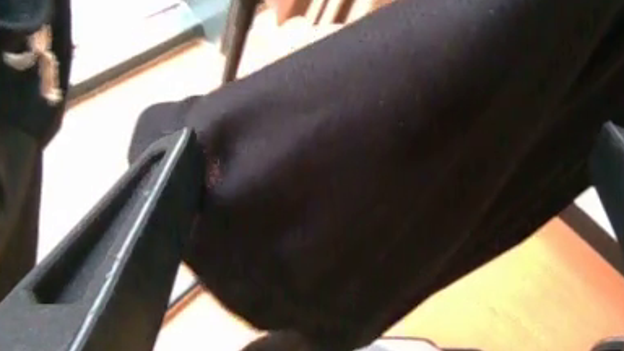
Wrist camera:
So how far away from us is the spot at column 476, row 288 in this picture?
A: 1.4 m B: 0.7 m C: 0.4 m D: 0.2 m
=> A
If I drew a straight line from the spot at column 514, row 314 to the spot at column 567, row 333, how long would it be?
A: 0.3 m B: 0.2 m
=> B
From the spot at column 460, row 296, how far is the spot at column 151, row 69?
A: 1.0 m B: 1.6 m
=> A
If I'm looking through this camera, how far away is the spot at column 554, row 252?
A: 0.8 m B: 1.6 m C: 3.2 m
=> B
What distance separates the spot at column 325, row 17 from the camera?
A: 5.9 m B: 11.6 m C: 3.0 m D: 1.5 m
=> D
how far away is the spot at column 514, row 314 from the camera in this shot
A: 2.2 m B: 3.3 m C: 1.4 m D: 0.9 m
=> C
